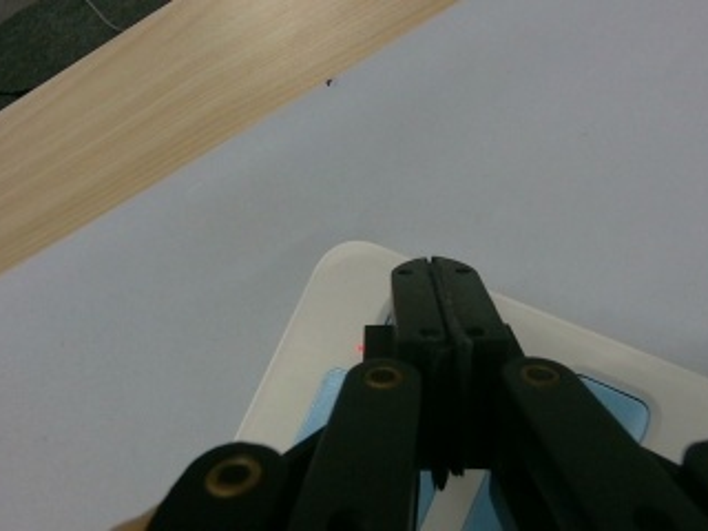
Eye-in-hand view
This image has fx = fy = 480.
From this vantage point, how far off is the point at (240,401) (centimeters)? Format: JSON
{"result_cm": 15}
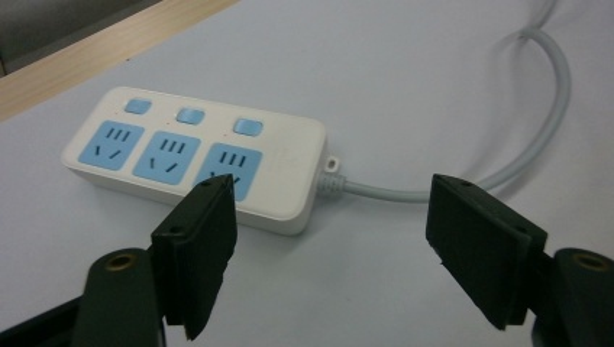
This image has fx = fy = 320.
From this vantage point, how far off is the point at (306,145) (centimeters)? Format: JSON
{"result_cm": 19}
